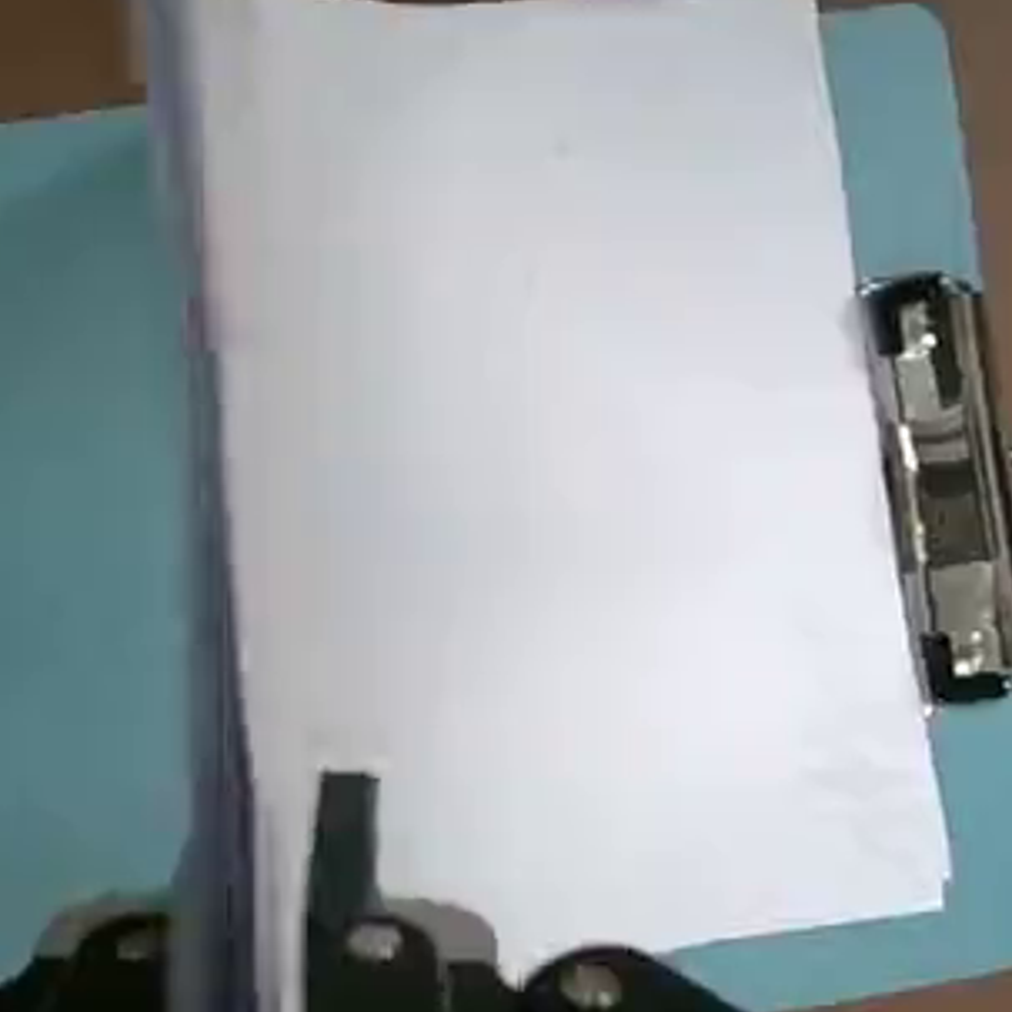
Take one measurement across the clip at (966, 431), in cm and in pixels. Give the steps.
True span ≈ 9.5 cm
Edge pixels: (944, 275), (1005, 695)
Span in pixels = √((1005 - 944)² + (695 - 275)²) = 424 px
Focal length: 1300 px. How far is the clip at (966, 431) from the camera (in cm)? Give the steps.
Distance = focal length · true span / span in pixels = 1300 · 9.5 / 424 = 29.1 cm
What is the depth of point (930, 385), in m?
0.29
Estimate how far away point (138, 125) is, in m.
0.28
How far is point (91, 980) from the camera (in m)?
0.10
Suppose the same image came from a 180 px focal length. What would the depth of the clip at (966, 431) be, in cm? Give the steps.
Distance = focal length · true span / span in pixels = 180 · 9.5 / 424 = 4.0 cm
